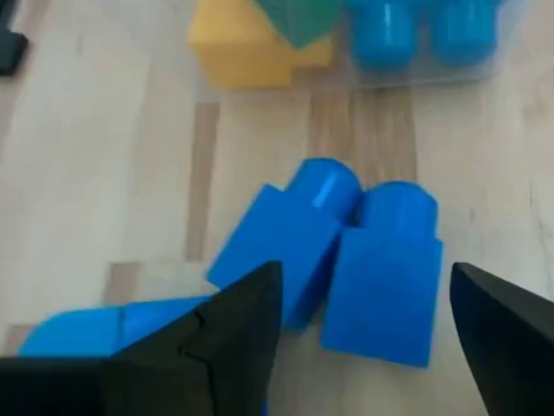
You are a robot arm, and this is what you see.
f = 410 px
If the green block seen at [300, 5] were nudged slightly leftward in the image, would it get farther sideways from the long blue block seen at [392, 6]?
yes
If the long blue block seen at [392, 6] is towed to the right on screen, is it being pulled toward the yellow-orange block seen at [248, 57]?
no
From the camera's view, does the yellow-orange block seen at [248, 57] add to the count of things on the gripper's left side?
yes
